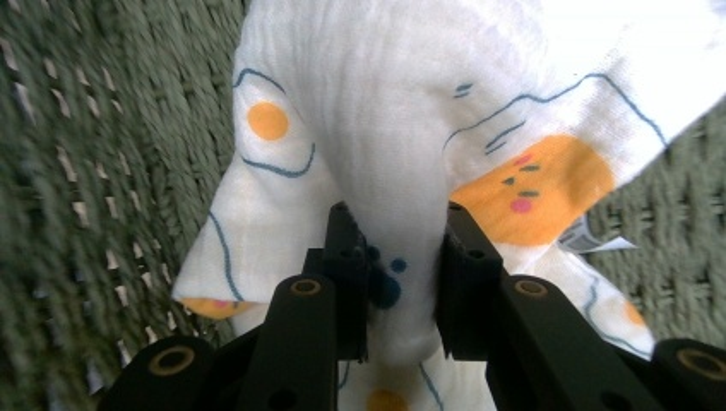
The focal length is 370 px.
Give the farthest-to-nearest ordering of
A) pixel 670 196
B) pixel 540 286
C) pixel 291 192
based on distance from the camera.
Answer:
pixel 670 196, pixel 291 192, pixel 540 286

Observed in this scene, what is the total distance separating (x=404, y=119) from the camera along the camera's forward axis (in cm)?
8.0

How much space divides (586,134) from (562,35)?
1.01 inches

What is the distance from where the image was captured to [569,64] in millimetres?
91

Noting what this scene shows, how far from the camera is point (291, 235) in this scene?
0.105 meters

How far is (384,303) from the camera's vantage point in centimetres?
8.8

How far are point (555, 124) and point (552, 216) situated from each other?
0.025m

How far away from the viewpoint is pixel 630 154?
3.69 inches

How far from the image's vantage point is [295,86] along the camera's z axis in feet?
0.286

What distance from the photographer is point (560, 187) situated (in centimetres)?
10.0

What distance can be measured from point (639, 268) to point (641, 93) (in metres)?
0.068

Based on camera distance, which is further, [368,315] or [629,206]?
[629,206]

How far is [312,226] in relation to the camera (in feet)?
0.342

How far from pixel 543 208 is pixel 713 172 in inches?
2.69

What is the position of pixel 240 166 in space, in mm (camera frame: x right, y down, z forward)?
(-34, -11, 102)

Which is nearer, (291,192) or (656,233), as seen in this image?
(291,192)

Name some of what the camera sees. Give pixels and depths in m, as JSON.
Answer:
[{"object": "cloth", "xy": [386, 103], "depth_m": 0.079}]

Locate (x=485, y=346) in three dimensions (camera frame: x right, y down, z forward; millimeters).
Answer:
(26, 30, 80)
